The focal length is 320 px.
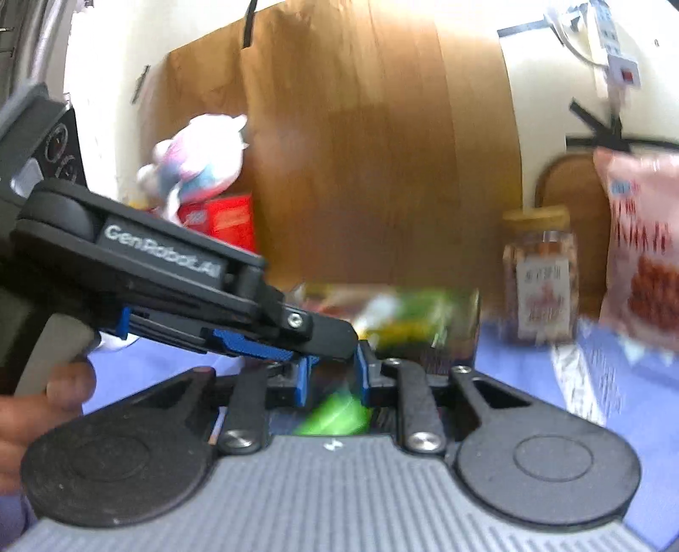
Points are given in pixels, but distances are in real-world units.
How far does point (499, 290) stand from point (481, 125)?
220mm

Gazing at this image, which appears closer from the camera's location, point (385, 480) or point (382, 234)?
point (385, 480)

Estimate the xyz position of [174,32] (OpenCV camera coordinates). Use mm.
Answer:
(-340, -520, 464)

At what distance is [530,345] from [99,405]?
1.593ft

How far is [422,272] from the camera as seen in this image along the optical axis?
0.438 m

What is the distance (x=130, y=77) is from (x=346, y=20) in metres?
0.582

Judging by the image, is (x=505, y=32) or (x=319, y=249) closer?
(x=505, y=32)

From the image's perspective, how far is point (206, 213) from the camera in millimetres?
410

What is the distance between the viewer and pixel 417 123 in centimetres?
36.6

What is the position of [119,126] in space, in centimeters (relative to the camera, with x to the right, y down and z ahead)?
(-55.6, -38.4, 61.9)

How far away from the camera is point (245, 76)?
0.444m

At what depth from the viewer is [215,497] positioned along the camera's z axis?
40mm

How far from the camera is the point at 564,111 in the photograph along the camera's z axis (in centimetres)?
28.9

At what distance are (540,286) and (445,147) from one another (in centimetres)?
20.6

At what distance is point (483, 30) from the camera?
0.285 metres

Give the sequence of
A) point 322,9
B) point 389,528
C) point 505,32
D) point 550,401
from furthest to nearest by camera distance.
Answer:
1. point 322,9
2. point 505,32
3. point 550,401
4. point 389,528

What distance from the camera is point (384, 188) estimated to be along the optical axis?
1.370 feet

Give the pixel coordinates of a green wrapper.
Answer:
(335, 414)
